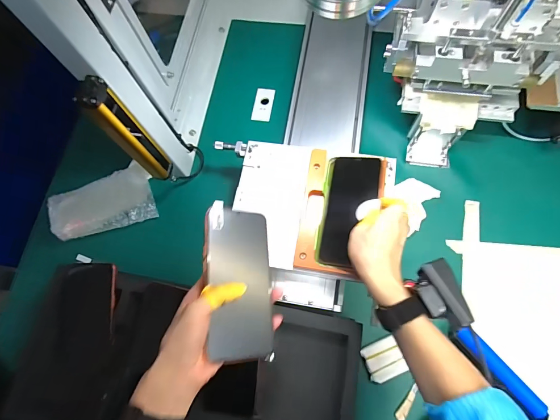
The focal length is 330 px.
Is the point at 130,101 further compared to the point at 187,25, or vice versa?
the point at 187,25

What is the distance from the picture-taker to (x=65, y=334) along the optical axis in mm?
498

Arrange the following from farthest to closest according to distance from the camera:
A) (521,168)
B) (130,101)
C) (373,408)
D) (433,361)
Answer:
(521,168)
(373,408)
(130,101)
(433,361)

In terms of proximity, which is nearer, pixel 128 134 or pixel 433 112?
pixel 128 134

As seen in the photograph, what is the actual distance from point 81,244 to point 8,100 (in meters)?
0.317

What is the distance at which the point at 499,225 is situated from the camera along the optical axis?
2.048 feet

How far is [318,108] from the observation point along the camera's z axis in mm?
573

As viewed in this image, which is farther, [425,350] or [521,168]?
[521,168]

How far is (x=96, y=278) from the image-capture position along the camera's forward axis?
519mm

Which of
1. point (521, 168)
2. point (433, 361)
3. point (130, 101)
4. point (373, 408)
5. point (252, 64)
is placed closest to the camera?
point (433, 361)

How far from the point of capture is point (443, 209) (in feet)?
1.920

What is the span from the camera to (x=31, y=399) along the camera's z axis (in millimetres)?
462

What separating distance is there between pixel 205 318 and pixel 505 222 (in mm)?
591

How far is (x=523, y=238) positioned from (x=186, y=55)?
0.722 meters

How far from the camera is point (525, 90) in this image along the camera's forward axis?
49.9 cm

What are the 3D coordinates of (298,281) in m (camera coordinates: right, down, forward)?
(0.028, 0.107, 0.487)

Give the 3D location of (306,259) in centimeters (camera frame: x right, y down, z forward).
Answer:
(3.7, 6.8, 45.1)

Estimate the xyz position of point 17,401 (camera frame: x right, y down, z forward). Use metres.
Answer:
(-0.367, 0.269, 0.457)

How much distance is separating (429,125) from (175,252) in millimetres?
505

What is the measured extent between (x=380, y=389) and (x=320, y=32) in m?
0.618

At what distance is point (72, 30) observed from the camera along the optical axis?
32.1 cm

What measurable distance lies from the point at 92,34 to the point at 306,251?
357mm

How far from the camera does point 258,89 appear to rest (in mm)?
686
